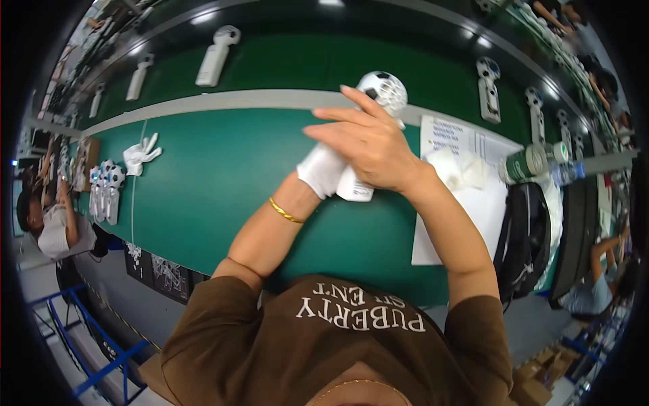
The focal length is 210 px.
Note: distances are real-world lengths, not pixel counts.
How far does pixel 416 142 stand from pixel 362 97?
0.186 metres

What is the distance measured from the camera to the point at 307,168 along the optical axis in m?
0.246

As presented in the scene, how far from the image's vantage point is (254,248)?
27.1 cm

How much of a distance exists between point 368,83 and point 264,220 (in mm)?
221

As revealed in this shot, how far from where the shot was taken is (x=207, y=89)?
0.357 metres

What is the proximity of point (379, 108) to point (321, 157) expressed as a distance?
0.291ft

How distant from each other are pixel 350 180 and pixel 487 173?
1.041ft

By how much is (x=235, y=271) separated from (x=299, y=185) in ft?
0.474

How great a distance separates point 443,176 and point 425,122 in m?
0.107

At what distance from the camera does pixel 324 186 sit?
0.266 meters

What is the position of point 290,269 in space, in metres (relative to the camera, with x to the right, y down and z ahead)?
(-0.071, 0.116, 0.354)

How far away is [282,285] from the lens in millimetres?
352

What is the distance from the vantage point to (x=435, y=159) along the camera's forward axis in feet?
1.075

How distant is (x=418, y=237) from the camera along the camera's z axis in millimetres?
348

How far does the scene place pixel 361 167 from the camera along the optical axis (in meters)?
0.211

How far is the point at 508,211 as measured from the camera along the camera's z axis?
339 millimetres

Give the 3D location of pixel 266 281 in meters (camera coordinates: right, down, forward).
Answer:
(-0.118, 0.140, 0.352)

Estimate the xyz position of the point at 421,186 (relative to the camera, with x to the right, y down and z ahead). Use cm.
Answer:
(11.1, -2.2, 23.4)
